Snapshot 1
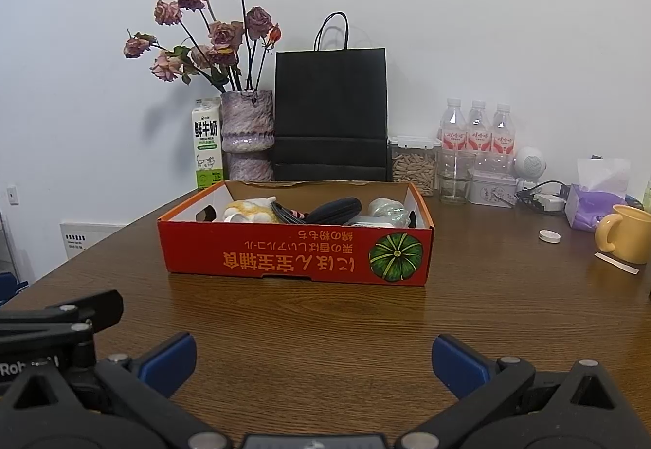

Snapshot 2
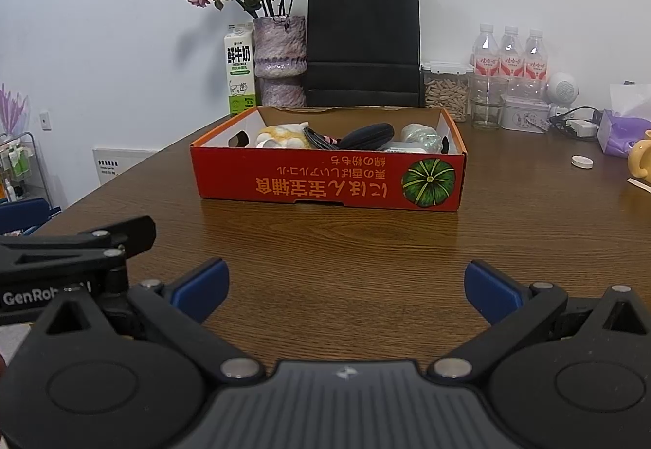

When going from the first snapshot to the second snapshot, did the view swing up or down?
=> down
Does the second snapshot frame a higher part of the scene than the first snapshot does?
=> no
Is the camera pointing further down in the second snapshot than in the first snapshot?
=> yes
